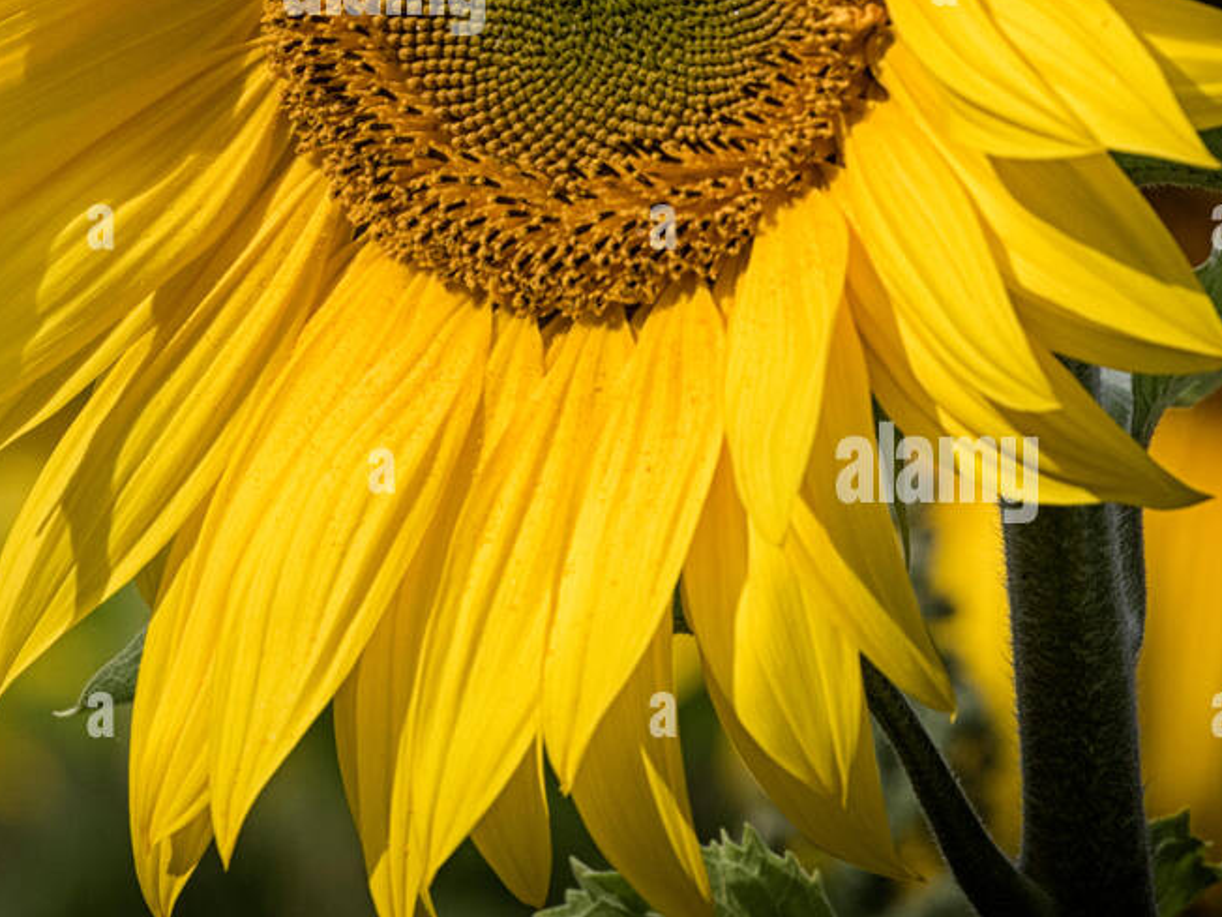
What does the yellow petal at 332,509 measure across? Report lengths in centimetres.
2.5 cm

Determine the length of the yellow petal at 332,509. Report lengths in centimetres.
7.3 cm

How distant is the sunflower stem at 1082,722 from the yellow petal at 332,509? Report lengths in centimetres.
9.2 cm

